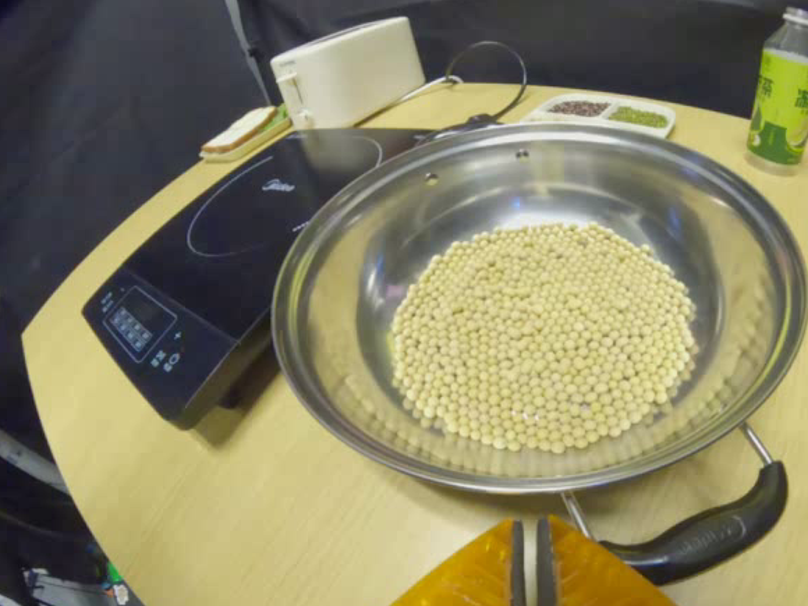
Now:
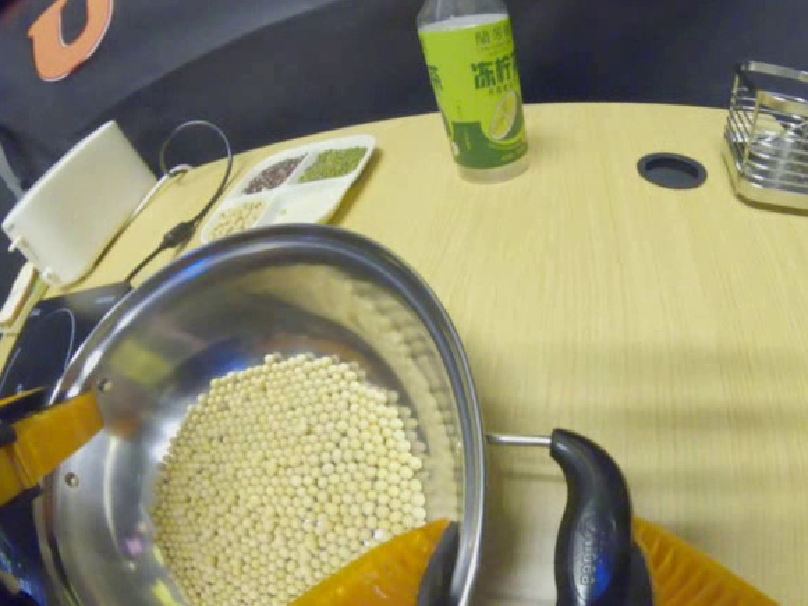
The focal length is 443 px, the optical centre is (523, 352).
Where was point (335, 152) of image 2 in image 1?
[634, 110]
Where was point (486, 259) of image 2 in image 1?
hidden
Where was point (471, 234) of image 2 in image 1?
hidden
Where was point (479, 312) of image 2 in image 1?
hidden
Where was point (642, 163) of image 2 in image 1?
out of view
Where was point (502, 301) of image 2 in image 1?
hidden
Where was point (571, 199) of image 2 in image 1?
out of view
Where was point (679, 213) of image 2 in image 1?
out of view
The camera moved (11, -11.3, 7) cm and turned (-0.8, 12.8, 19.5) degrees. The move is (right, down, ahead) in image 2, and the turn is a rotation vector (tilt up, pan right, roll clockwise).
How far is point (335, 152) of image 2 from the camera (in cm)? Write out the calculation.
In image 1: (634, 110)
Lens distortion: too large to triangulate
Estimated depth ≈ 37.4 cm
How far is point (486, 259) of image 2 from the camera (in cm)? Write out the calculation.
In image 1: hidden, so can't triangulate
Estimated depth ≈ 28.2 cm
